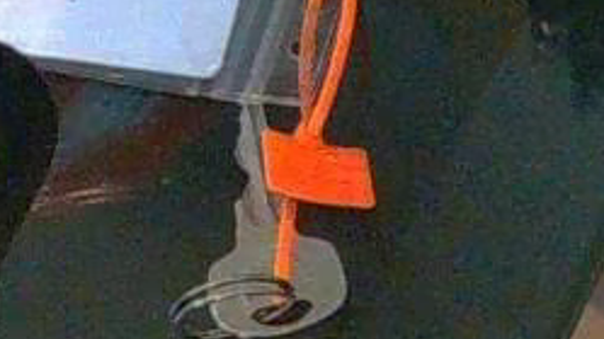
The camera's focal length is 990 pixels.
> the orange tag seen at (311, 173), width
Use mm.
I'd say 13 millimetres.
